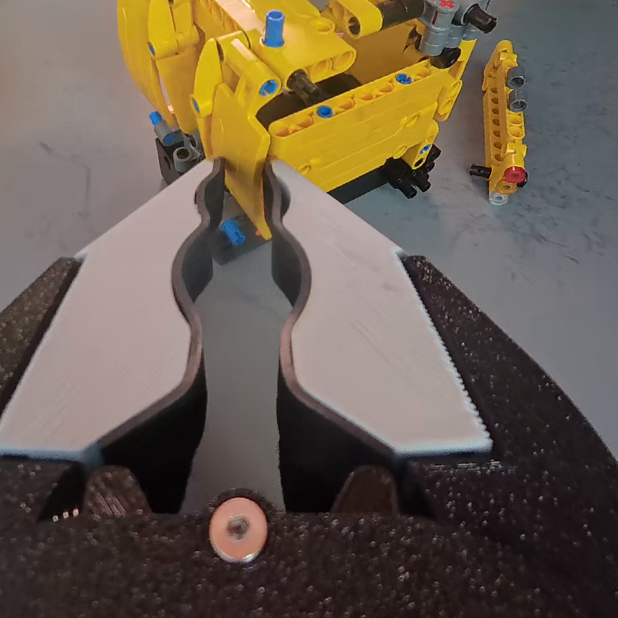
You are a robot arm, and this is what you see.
The distance between the lens and the yellow brick model at [301, 83] is 11.9 cm.
The surface at [505, 266] lies at roughly 21.9 cm from the camera.
Straight-line distance, the surface at [539, 153] to the yellow brick model at [301, 83]: 17.3 cm.
Between the surface at [36, 110] and the surface at [67, 430], the lens is nearest to the surface at [67, 430].
As the crow flies, the surface at [156, 570] to the surface at [505, 266] is 19.7 cm.
